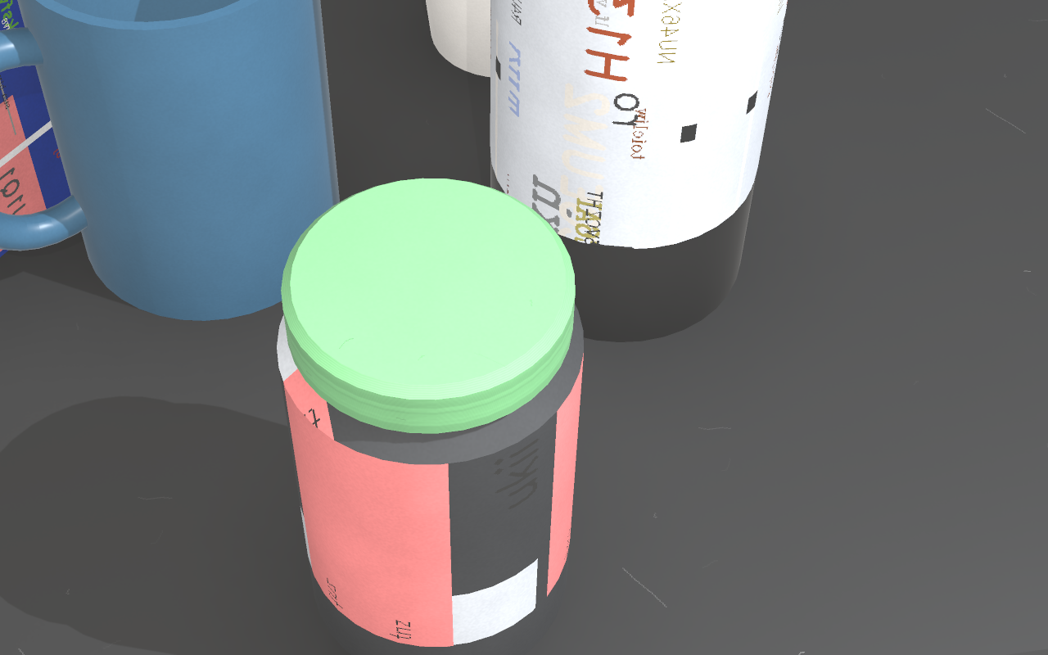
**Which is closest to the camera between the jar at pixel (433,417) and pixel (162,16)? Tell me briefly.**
The jar at pixel (433,417), it seems.

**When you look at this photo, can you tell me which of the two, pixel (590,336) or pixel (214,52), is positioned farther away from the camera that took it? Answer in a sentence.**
That's pixel (590,336).

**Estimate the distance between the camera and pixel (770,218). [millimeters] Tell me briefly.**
510mm from the camera.

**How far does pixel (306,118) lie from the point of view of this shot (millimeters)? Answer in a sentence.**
The depth is 447mm.

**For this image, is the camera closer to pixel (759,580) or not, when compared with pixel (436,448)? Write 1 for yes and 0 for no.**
0

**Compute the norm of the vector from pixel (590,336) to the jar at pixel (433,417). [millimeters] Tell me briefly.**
roughly 161mm

